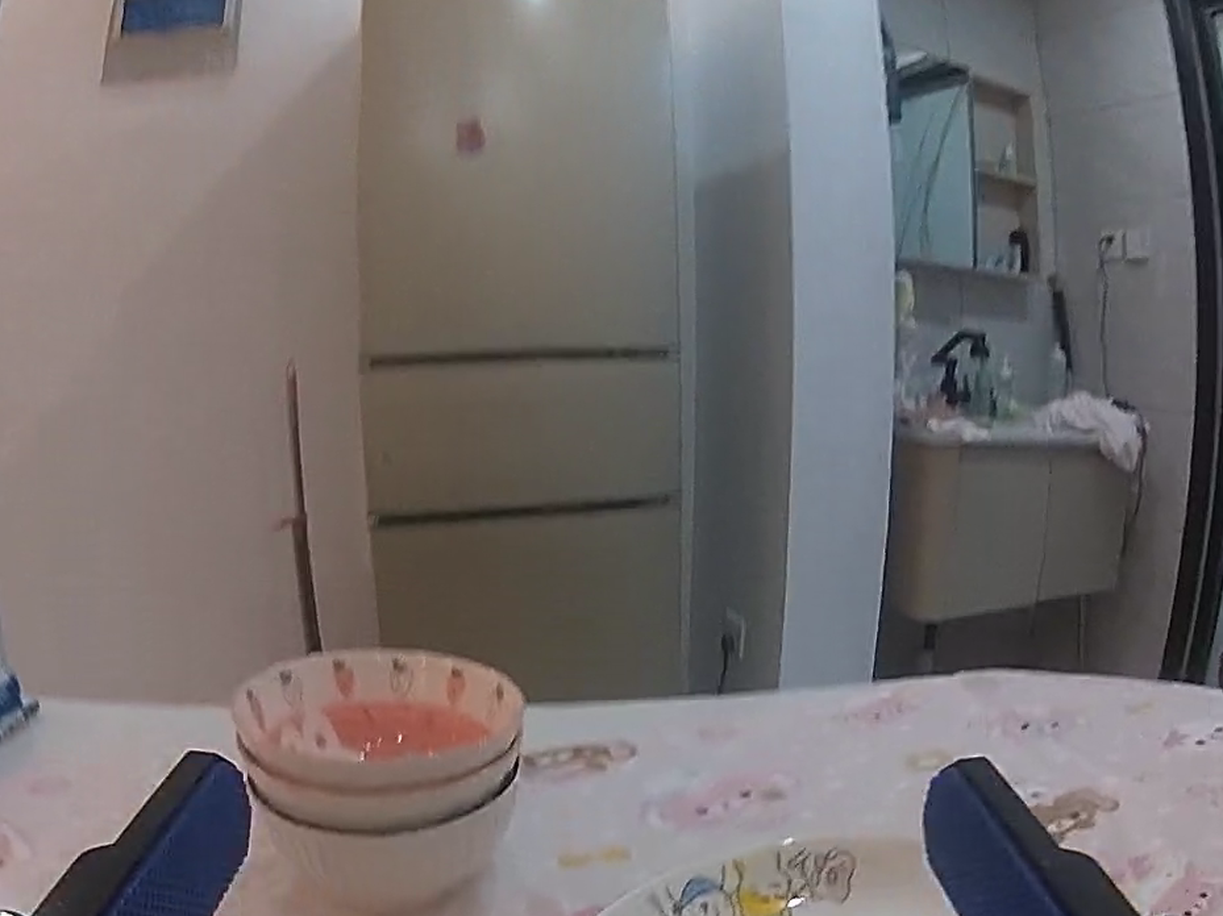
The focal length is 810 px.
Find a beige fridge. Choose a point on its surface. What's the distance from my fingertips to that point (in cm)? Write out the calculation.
Where the fingertips would meet: pixel (579, 738), depth ≈ 13.1 cm
Beige fridge: pixel (515, 125), depth ≈ 116.0 cm
Forward = object depth - fingertip depth = 116.0 - 13.1 = 102.9 cm
Right of the fingertips ≈ -10.3 cm
Down from the fingertips ≈ -66.6 cm
Total distance = √(forward² + right² + down²) = √(102.9² + (-10.3)² + (-66.6)²) = 123.0 cm
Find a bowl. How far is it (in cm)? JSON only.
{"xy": [375, 874], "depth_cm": 28.1}
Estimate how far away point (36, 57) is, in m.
1.297
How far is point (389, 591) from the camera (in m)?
1.250
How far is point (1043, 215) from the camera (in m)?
2.005
